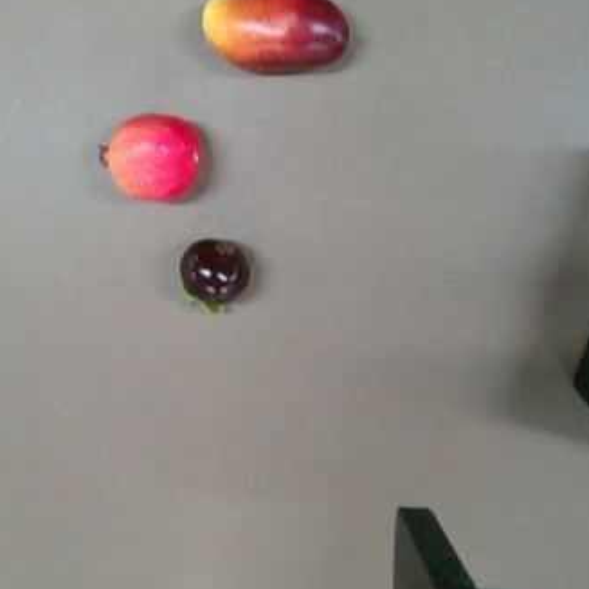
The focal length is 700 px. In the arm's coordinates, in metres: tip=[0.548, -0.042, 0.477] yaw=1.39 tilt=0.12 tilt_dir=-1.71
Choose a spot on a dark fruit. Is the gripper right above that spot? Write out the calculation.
Dark fruit: pixel (213, 267)
Going straight down, the gripper lands at: (287, 297)
Gap right in the image ~ -0.059 m
Gap up in the image ~ 0.033 m
Image right, in the arm's axes = (cos(yaw), sin(yaw)) = (cos(1.39), sin(1.39)) = (0.180, 0.984)
Image up, in the arm's axes = (-sin(yaw), cos(yaw)) = (-0.984, 0.180)
Move = gap right * image right + gap up * image up = -0.059 * (0.180, 0.984) + 0.033 * (-0.984, 0.180) = (-0.043, -0.052) m
Target = tip + move = (0.548, -0.042) + (-0.043, -0.052) = (0.505, -0.094) m
Length of the move = sqrt((-0.043)**2 + (-0.052)**2) = 0.067 m
Lined up (within 0.02 m)? 0.067 >= 0.02, so no
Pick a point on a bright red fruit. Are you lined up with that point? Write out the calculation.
Bright red fruit: pixel (152, 150)
Going straight down, the gripper lands at: (287, 297)
Gap right in the image ~ -0.104 m
Gap up in the image ~ 0.130 m
Image right, in the arm's axes = (cos(yaw), sin(yaw)) = (cos(1.39), sin(1.39)) = (0.180, 0.984)
Image up, in the arm's axes = (-sin(yaw), cos(yaw)) = (-0.984, 0.180)
Move = gap right * image right + gap up * image up = -0.104 * (0.180, 0.984) + 0.130 * (-0.984, 0.180) = (-0.147, -0.079) m
Target = tip + move = (0.548, -0.042) + (-0.147, -0.079) = (0.401, -0.121) m
Length of the move = sqrt((-0.147)**2 + (-0.079)**2) = 0.167 m
Lined up (within 0.02 m)? 0.167 >= 0.02, so no
